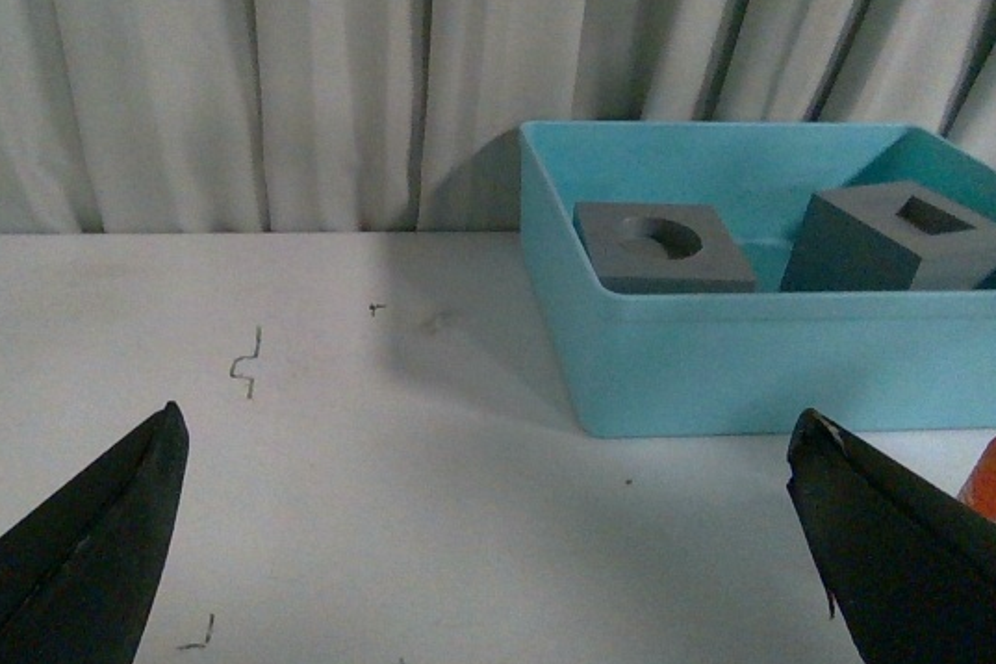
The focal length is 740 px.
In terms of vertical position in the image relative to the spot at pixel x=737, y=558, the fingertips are further up.
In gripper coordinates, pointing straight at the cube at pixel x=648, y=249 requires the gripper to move down.
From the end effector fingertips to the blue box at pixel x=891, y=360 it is 387 millimeters.
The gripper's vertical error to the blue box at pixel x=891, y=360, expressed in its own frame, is 174 millimeters down.
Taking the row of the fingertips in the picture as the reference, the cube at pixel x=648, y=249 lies above it.
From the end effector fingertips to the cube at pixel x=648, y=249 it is 387 millimeters.
